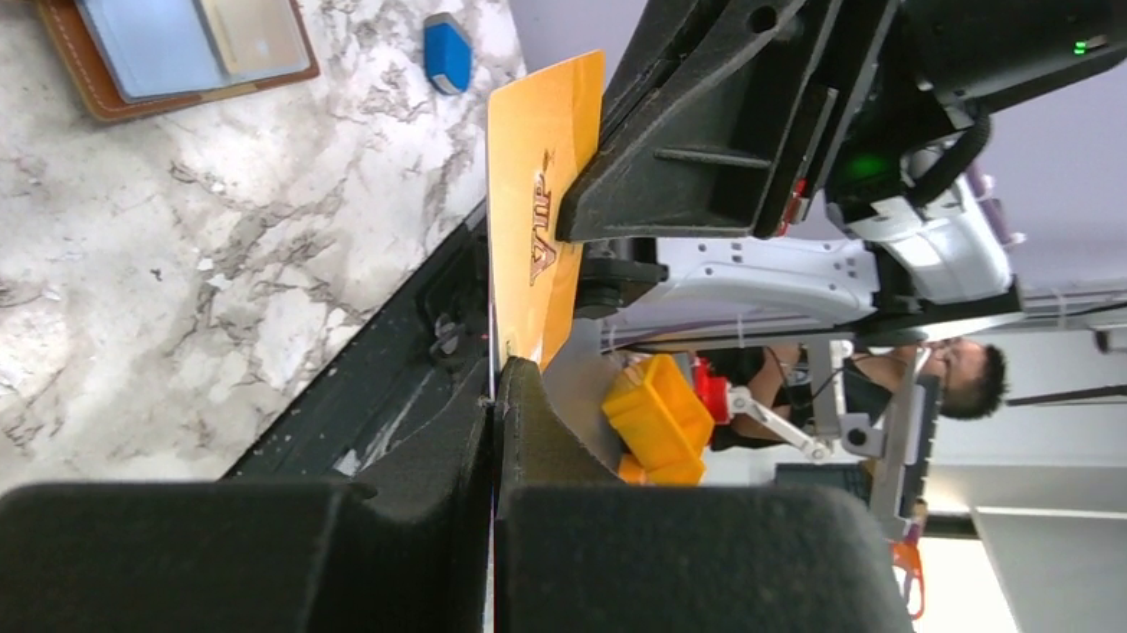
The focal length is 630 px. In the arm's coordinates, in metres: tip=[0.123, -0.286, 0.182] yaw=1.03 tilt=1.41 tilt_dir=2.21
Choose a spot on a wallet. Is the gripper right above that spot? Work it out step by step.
Wallet: at (128, 58)
Going straight down, the gripper lands at: (44, 403)
Offset right in the picture: about -0.008 m (measured parallel to the ground, though from here the point appears right of the landing spot)
Offset up in the picture: about 0.127 m
Picture right, in the arm's axes = (cos(yaw), sin(yaw)) = (cos(1.03), sin(1.03)) = (0.515, 0.857)
Picture up, in the arm's axes = (-sin(yaw), cos(yaw)) = (-0.857, 0.515)
Move = offset right * picture right + offset up * picture up = -0.008 * (0.515, 0.857) + 0.127 * (-0.857, 0.515) = (-0.113, 0.059) m
Target = tip + move = (0.123, -0.286) + (-0.113, 0.059) = (0.010, -0.227) m
Distance to move = sqrt((-0.113)^2 + 0.059^2) = 0.127 m
Lined up (within 0.02 m)? 0.127 >= 0.02, so no
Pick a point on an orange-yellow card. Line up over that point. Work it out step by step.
Orange-yellow card: at (544, 111)
Going straight down, the gripper lands at: (44, 403)
Offset right in the picture: about -0.023 m (measured parallel to the ground, though from here the point appears right of the landing spot)
Offset up in the picture: about 0.052 m
Picture right, in the arm's axes = (cos(yaw), sin(yaw)) = (cos(1.03), sin(1.03)) = (0.515, 0.857)
Picture up, in the arm's axes = (-sin(yaw), cos(yaw)) = (-0.857, 0.515)
Move = offset right * picture right + offset up * picture up = -0.023 * (0.515, 0.857) + 0.052 * (-0.857, 0.515) = (-0.056, 0.007) m
Target = tip + move = (0.123, -0.286) + (-0.056, 0.007) = (0.067, -0.279) m
Distance to move = sqrt((-0.056)^2 + 0.007^2) = 0.056 m
Lined up before the move (within 0.02 m)? 0.056 >= 0.02, so no
